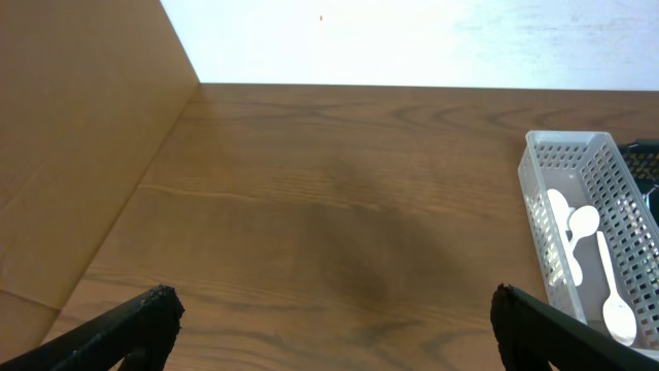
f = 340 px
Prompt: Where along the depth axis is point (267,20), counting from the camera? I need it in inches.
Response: Around 27.8 inches.

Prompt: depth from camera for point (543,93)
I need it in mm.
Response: Around 731 millimeters.

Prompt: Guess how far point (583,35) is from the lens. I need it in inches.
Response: Around 24.8 inches.

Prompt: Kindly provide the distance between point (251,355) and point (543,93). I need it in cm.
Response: Around 77.6 centimeters.

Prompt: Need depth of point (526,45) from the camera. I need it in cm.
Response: Around 66.4 centimeters.

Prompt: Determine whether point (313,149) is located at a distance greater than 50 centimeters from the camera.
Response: Yes.

